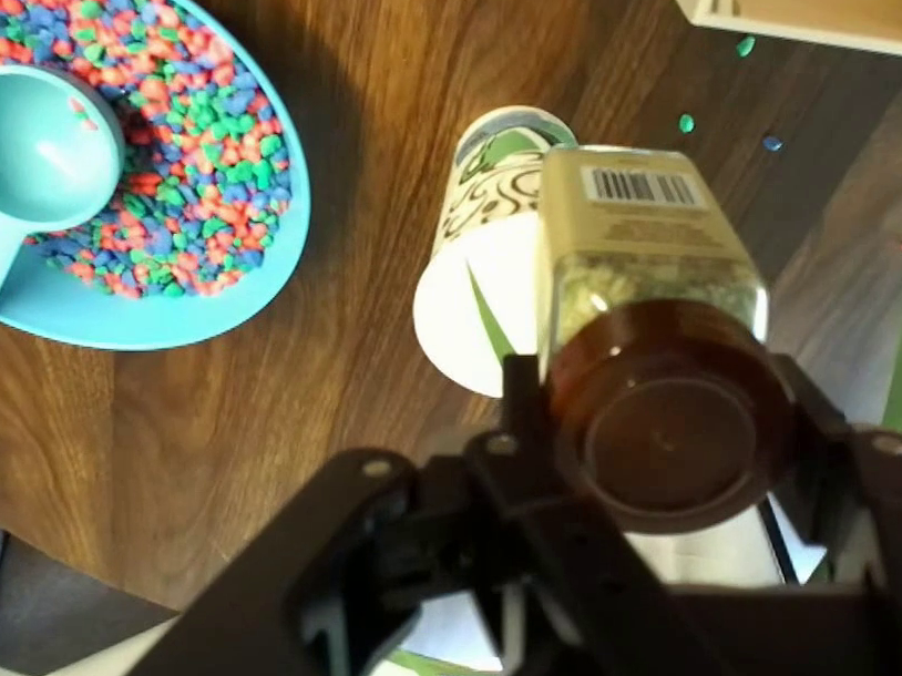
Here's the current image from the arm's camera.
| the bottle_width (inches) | 1.7 |
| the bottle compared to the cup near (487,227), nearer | bottle |
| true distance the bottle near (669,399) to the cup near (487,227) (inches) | 5.8 |
